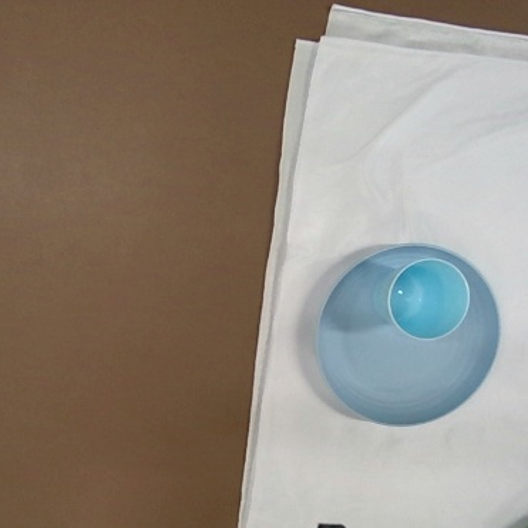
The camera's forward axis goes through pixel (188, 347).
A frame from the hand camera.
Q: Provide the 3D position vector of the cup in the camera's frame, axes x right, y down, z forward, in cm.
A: (25.1, -5.0, 56.9)
